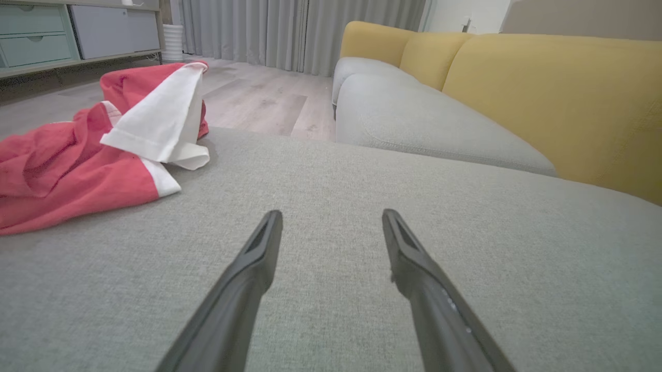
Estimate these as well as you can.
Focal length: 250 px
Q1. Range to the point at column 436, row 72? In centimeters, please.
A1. 163.7 centimeters

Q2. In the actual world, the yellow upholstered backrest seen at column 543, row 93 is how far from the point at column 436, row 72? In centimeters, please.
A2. 97.0 centimeters

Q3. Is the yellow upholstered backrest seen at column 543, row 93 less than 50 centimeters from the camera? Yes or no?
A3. no

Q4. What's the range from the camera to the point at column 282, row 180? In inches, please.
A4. 11.2 inches

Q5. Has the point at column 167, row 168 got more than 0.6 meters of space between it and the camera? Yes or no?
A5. no

